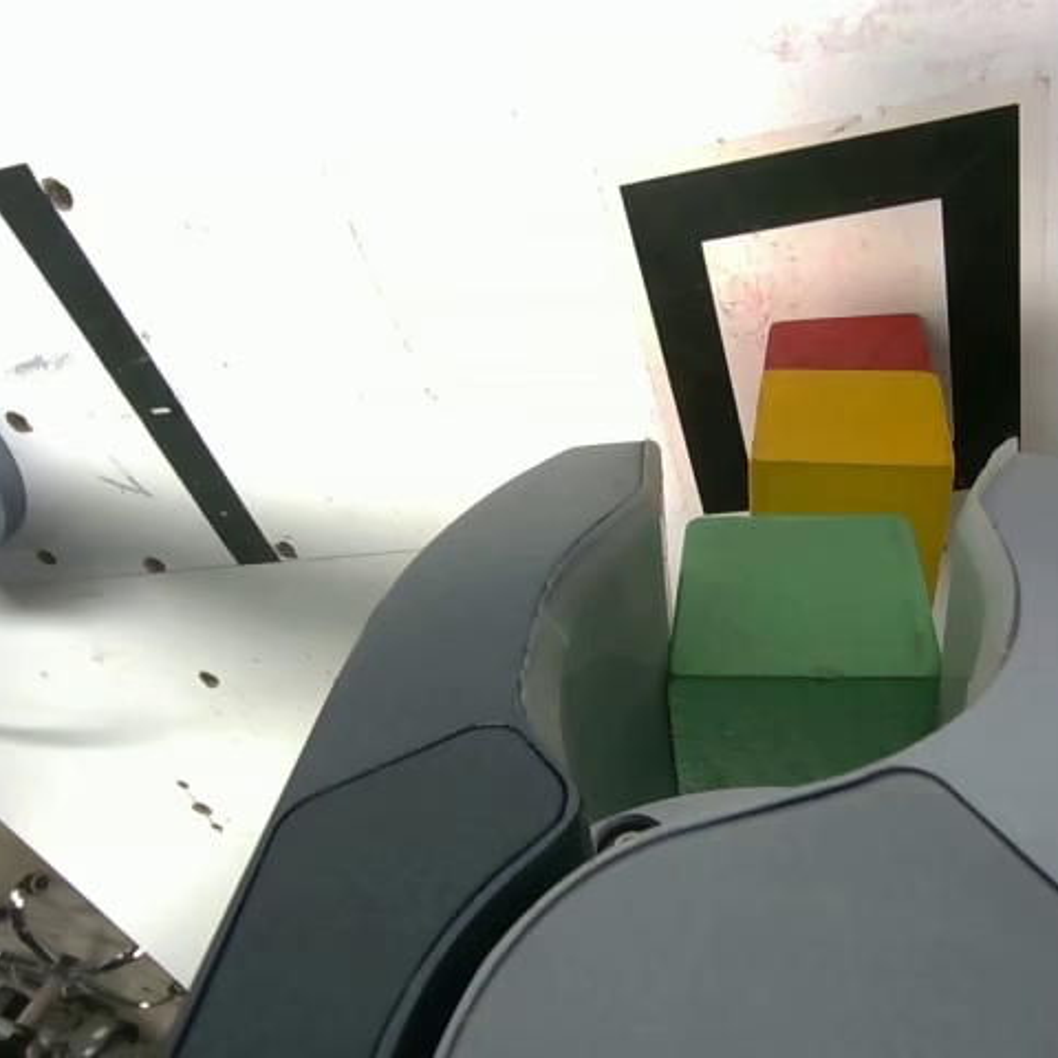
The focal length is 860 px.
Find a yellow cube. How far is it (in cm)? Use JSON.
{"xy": [851, 441], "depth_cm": 17.4}
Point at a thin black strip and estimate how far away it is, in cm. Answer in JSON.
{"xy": [14, 188], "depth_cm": 25.3}
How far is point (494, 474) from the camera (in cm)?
28.8
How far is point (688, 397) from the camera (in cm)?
25.8
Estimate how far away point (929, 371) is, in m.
0.198
